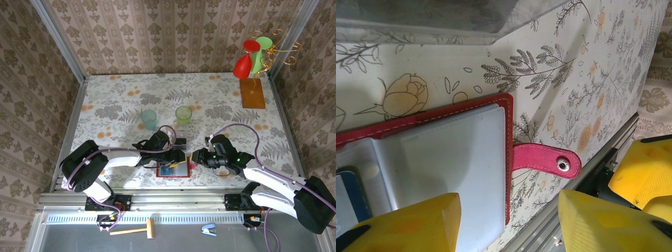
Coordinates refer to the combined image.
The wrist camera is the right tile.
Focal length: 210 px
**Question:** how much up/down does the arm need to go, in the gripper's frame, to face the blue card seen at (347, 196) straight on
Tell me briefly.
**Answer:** Around 0.8 inches up, I think.

